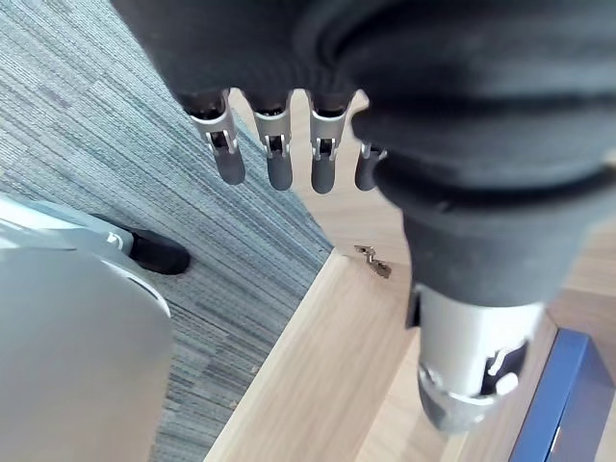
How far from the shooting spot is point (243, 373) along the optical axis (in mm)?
667

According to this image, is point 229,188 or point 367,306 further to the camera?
point 367,306

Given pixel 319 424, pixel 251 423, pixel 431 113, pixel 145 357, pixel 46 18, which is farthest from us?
pixel 319 424

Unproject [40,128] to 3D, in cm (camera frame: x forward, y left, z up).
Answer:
(46.5, 44.2, 17.8)

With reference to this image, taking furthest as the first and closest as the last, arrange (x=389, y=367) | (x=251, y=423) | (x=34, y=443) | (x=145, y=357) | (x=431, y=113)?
(x=389, y=367), (x=251, y=423), (x=145, y=357), (x=34, y=443), (x=431, y=113)

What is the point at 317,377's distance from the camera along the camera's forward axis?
27.29 inches

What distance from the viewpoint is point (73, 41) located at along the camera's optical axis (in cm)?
47.9

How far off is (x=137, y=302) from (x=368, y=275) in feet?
1.989

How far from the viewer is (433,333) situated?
6.1 centimetres

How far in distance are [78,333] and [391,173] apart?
0.169 metres

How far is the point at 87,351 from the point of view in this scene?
14.4 cm

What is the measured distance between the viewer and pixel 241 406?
0.648 m

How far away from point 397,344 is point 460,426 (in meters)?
0.804

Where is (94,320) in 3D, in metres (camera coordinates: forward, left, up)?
(0.154, 0.117, -0.043)

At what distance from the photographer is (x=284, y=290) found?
2.318ft

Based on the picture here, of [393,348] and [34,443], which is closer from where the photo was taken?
[34,443]

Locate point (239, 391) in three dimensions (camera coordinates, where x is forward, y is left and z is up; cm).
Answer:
(66.4, 17.6, -34.6)

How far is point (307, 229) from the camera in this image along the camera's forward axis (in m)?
0.730

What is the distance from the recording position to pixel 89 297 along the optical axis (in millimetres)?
158

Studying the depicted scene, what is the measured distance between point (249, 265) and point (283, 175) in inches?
20.14

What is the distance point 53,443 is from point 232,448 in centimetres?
61.4

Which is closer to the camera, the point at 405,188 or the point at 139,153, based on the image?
the point at 405,188

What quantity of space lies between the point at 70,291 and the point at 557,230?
197 mm
